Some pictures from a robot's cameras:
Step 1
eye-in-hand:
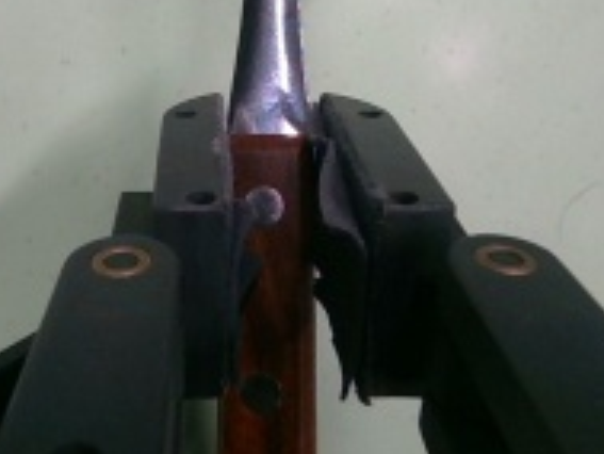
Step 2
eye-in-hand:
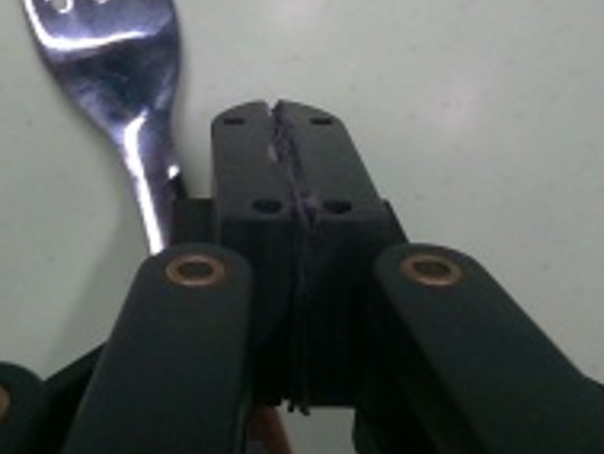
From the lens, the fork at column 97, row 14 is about 0.111 m away.
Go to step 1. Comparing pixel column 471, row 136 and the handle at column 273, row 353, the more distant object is pixel column 471, row 136.
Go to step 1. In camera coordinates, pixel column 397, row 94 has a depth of 0.144 m.
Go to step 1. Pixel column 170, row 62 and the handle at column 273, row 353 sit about 0.058 m from each other.
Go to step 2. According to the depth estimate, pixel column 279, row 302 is 0.081 m from the camera.
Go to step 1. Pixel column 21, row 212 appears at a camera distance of 0.109 m.
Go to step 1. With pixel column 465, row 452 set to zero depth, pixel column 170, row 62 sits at 0.049 m.
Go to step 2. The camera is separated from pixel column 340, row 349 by 0.082 m.
